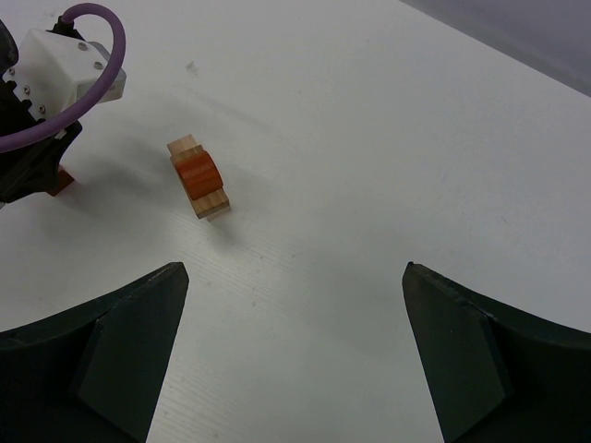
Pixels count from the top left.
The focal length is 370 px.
Is pixel (572,356) more remote from the camera than pixel (111,320)? Answer yes or no.
no
checking depth order, pixel (493,57) or pixel (573,326) nearer the camera?
pixel (573,326)
What's the length of the vector from pixel (573,326) to pixel (364,268)? A rough figure will do.
253 millimetres
which is nearer, pixel (300,264) or pixel (134,307)
pixel (134,307)
How far off is pixel (364,268) from whoever took this picture? A rough figure will do.
409 millimetres
